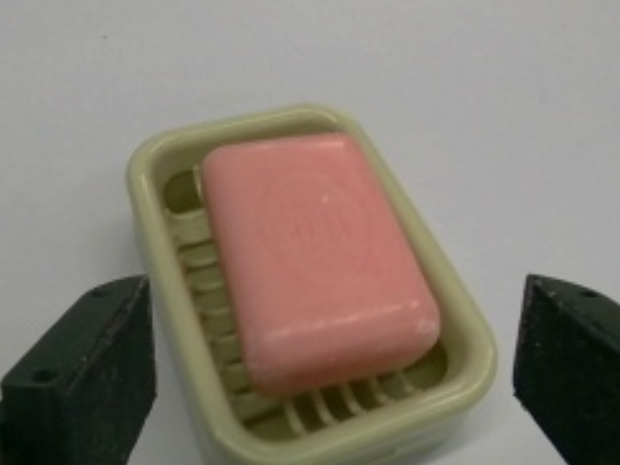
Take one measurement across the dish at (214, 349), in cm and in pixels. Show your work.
Actual size ≈ 8.5 cm
Edges: (170, 335), (441, 250)
Apparent size = √((441 - 170)² + (335 - 250)²) = 284 px
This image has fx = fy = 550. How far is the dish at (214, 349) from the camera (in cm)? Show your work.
Depth = focal length · actual size / apparent size = 550 · 8.5 / 284 = 16.5 cm
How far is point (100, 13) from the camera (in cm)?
27.3
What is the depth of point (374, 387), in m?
0.149
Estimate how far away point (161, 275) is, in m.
0.159
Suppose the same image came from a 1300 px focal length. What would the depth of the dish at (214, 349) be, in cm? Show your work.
Depth = focal length · actual size / apparent size = 1300 · 8.5 / 284 = 38.9 cm
